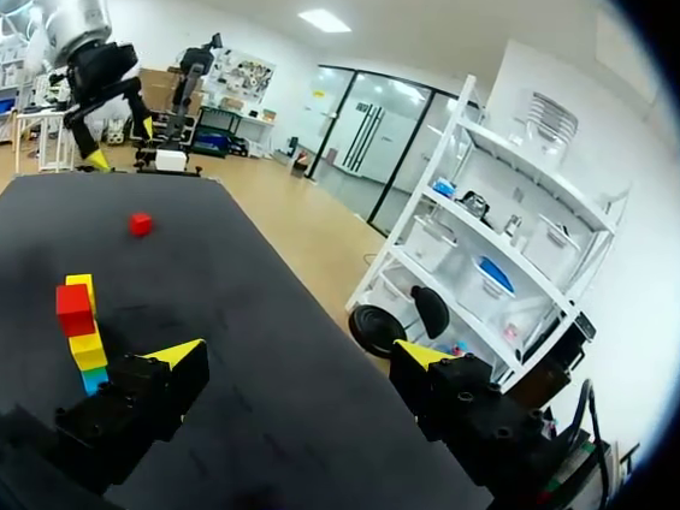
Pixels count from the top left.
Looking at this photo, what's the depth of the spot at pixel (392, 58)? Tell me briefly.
Somewhere near 2.95 m.
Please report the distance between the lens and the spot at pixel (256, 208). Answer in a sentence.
I'd say 2.52 m.
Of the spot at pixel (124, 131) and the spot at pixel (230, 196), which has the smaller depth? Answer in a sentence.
The closer one is the spot at pixel (230, 196).
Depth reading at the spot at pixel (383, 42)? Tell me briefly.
Depth: 2.71 m.
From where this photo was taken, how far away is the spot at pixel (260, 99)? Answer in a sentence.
The depth is 3.64 m.
